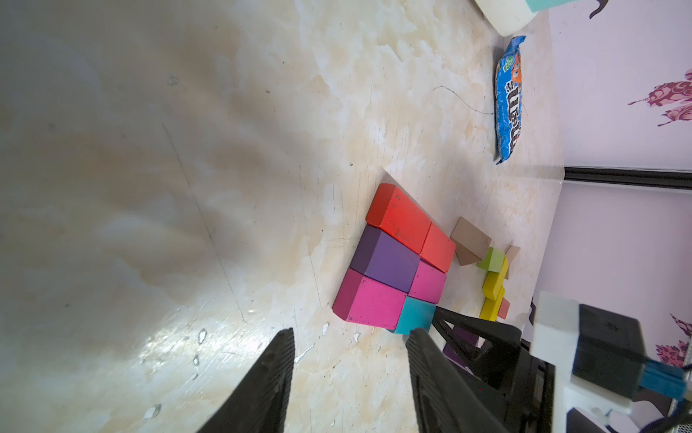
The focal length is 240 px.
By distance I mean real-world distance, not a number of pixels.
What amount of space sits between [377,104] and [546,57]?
434mm

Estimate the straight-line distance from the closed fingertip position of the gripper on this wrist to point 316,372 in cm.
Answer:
8.6

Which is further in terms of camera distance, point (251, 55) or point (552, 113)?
point (552, 113)

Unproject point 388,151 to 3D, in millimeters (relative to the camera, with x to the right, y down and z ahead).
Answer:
(29, -38, 174)

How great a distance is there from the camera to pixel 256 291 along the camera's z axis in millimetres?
123

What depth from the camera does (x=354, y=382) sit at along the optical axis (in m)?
0.190

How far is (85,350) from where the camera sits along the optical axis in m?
0.085

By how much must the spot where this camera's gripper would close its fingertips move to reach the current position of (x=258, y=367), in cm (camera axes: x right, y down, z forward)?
(-2.7, -0.5, -2.2)

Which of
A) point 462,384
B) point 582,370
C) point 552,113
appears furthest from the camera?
point 552,113

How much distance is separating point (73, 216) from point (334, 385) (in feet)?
0.561

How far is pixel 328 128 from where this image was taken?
0.450ft

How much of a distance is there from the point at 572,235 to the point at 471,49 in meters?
0.739

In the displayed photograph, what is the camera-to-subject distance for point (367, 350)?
0.196 meters

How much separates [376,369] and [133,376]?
0.560ft

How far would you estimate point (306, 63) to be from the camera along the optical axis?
12.2 centimetres

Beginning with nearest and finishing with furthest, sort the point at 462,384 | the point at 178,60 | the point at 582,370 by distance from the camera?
the point at 462,384
the point at 178,60
the point at 582,370

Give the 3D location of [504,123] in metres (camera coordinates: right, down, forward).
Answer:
(0.186, -0.094, 0.289)

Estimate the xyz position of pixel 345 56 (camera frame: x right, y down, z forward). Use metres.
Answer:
(-0.002, -0.080, 0.137)

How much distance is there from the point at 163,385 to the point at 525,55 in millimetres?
478

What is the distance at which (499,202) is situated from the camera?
0.358 meters

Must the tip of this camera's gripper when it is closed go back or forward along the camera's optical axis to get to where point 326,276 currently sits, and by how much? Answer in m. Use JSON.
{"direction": "forward", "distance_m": 0.058}

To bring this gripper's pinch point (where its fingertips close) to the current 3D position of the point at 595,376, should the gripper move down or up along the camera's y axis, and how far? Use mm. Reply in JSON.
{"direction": "down", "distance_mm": 37}

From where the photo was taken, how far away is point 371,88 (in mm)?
154

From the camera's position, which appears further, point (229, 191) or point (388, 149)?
point (388, 149)

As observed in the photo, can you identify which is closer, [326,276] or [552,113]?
[326,276]

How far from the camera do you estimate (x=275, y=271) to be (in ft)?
0.424

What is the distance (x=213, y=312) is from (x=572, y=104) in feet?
2.478
